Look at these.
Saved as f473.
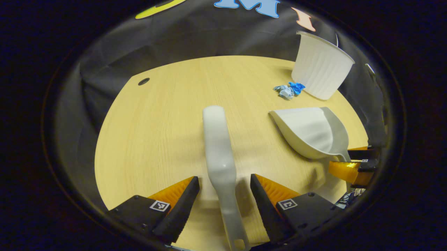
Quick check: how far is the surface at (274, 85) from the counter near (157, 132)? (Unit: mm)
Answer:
about 354 mm
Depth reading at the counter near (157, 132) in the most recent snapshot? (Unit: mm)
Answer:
about 204 mm
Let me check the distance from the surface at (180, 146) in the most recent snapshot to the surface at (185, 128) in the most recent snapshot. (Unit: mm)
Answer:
about 43 mm
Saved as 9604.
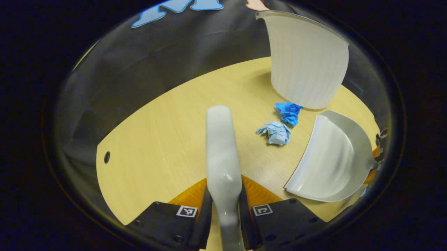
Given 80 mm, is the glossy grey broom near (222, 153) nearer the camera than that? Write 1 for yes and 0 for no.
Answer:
0
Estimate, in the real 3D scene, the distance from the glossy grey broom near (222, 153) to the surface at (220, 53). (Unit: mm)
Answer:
about 402 mm
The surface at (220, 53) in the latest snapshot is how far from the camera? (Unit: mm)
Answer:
about 328 mm
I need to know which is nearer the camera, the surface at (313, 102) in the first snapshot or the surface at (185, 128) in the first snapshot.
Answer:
the surface at (185, 128) in the first snapshot
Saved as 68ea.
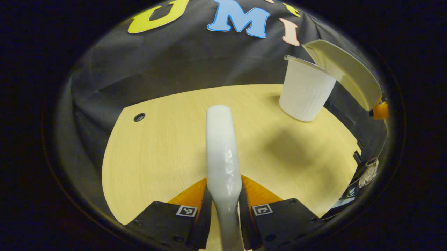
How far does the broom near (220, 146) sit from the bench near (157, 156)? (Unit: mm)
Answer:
about 144 mm
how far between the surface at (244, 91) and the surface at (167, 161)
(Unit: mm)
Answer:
about 374 mm
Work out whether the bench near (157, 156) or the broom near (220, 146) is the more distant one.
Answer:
the bench
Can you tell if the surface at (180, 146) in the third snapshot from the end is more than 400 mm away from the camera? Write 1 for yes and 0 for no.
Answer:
0
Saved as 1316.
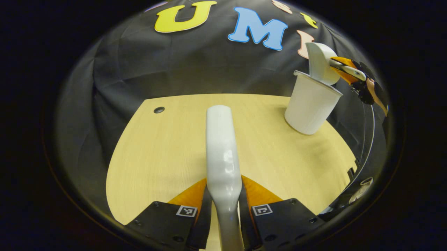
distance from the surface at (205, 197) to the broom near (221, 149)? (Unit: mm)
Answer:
about 59 mm
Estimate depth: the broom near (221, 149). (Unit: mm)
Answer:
about 116 mm
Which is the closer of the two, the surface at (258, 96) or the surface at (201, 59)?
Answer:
the surface at (201, 59)
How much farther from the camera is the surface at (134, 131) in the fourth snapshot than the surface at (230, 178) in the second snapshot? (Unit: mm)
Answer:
182 mm
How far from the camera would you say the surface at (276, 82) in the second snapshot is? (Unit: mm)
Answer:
about 231 mm
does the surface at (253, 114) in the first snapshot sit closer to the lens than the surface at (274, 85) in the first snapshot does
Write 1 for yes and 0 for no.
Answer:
1
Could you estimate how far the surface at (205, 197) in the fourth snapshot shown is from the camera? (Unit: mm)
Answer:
about 87 mm
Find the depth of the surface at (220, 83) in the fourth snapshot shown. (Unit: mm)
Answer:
about 471 mm
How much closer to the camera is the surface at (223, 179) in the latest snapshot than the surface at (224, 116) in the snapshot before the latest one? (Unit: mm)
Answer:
46 mm
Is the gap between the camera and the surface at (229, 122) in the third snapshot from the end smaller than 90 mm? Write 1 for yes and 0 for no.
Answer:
0
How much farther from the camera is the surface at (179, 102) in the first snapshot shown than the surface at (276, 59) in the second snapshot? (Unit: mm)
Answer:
73 mm
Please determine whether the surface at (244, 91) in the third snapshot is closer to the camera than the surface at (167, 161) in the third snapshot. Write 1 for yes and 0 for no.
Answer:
0
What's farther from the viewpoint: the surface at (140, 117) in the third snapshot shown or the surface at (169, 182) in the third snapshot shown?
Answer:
the surface at (140, 117) in the third snapshot shown
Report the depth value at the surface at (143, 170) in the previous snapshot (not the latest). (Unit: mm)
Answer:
about 156 mm
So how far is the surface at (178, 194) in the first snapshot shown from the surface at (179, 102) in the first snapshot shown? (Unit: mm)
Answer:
about 229 mm
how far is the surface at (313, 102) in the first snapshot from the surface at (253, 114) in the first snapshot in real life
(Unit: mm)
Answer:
about 241 mm
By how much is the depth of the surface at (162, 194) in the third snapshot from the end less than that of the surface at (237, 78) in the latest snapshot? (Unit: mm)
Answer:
326 mm
